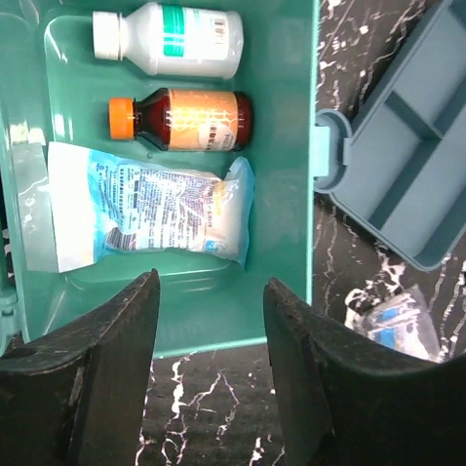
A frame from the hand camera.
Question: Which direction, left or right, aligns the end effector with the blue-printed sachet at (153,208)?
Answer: left

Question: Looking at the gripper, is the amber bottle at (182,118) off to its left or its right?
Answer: That's left.

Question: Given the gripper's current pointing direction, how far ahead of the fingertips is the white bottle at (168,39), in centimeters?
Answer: 17.7 cm along the approach axis.

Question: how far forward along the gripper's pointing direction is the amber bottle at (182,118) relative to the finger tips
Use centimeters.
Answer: 14.7 cm or so.

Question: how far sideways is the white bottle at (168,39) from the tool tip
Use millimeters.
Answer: My estimate is 30 mm to the left.

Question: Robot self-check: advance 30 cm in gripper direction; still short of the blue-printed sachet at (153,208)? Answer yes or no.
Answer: No

